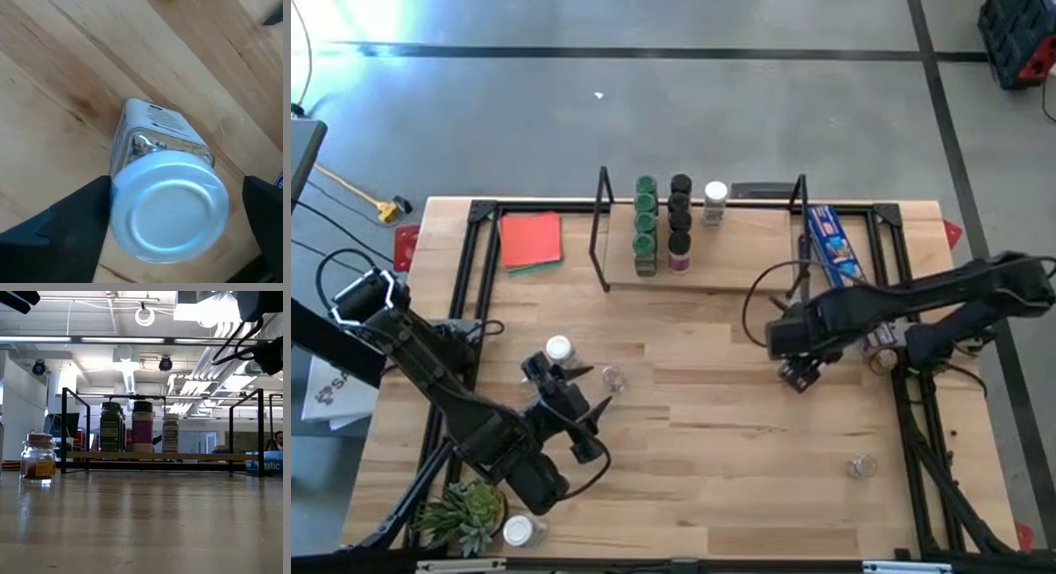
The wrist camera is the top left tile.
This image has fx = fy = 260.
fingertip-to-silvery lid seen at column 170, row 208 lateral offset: 0.005 metres left
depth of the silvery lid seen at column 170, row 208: 0.092 metres
